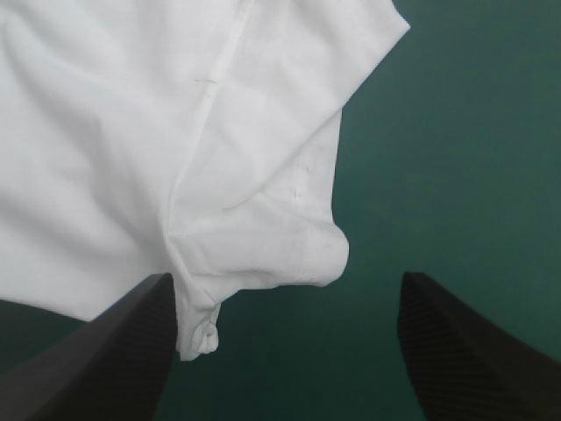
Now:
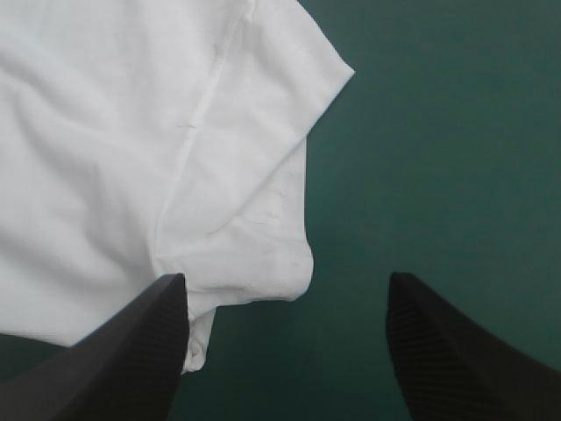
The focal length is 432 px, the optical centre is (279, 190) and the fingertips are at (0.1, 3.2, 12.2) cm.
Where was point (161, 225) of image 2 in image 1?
[175, 198]
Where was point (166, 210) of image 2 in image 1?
[180, 180]
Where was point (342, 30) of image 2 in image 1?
out of view
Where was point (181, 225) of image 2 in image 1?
[199, 199]
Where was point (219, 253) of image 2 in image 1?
[241, 232]
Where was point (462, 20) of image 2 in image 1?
out of view
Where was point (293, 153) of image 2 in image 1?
[328, 122]
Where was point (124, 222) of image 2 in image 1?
[133, 189]
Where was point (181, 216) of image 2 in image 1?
[198, 188]
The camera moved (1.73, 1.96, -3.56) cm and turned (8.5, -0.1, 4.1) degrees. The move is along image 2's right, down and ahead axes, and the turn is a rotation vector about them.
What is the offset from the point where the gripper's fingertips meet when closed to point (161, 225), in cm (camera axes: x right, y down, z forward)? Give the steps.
Match in image 1: (175, 198)
Lens distortion: small
Corrected for the turn = (175, 198) rotated by (-8.5, 0.1, -4.1) degrees = (177, 270)
Disparity in y = 270 - 225 = 45 px
Pixels from centre = 270 - 190 = 80 px
Depth = (focal length × move down - pixels from centre × move ahead) / disparity = (432 × 1.96 - 80 × (-3.56)) / 45 = (846.72 - (-284.8)) / 45 = 1131.52 / 45 = 25.1 cm
Right of the camera = (x - centre x) × depth / focal length = (161 - 279) × 25.1 / 432 = -6.9 cm
Down from the camera = (y - centre y) × depth / focal length = (225 - 190) × 25.1 / 432 = 2.0 cm
From the fingertips = (right, down, depth) - fingertips = (-6.9, 2.0, 25.1) - (0.1, 3.2, 12.2) = (-7.0, -1.2, 12.9) cm
Between the fingers? no
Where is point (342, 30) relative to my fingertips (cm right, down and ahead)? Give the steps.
Match in image 1: out of view, so can't triangulate
Depth by eye ≈ 28.3 cm
Right of the camera = (x - centre x) × depth / focal length = (342 - 279) × 28.3 / 432 = 4.1 cm
Down from the camera = (y - centre y) × depth / focal length = (30 - 190) × 28.3 / 432 = -10.5 cm
From the fingertips = (right, down, depth) - fingertips = (4.1, -10.5, 28.3) - (0.1, 3.2, 12.2) = (4.0, -13.7, 16.1) cm
Between the fingers? no
